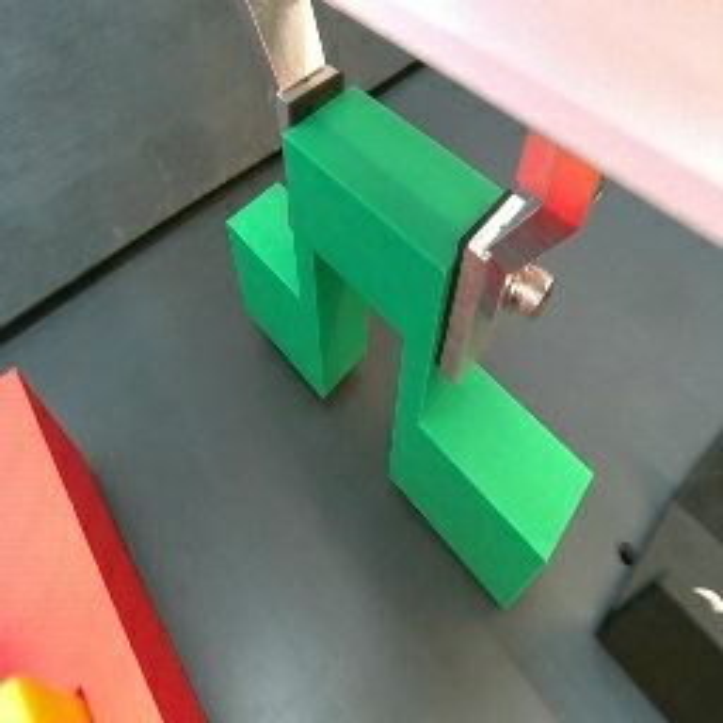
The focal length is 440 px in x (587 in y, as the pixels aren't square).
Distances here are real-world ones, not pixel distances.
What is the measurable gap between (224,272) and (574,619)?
21.8 centimetres

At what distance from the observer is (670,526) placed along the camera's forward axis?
178mm

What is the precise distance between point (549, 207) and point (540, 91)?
0.038 metres

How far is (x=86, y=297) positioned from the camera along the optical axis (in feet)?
0.831

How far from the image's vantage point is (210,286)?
255 mm

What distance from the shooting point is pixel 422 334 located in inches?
5.35

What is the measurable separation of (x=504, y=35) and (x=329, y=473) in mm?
155

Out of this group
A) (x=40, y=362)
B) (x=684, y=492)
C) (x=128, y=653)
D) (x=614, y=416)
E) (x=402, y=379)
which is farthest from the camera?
(x=40, y=362)

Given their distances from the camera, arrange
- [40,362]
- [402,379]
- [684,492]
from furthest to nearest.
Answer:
[40,362] > [684,492] > [402,379]

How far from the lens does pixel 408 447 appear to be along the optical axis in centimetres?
17.7

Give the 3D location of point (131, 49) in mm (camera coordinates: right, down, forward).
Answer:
(-130, -139, 257)

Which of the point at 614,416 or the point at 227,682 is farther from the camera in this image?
the point at 614,416

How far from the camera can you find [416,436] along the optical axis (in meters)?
0.168

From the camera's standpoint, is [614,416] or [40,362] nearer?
[614,416]

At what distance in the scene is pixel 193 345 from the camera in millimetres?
235

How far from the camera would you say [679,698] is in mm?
142

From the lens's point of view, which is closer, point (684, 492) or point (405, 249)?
point (405, 249)

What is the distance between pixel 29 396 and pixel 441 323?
0.147m

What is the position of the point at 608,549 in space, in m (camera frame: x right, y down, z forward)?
(0.105, 0.057, 0.181)

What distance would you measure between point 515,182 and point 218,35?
0.206 metres

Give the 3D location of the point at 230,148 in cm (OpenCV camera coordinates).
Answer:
(-8.0, -10.6, 28.8)

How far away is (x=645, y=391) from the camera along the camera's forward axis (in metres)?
0.216

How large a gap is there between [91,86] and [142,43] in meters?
0.036
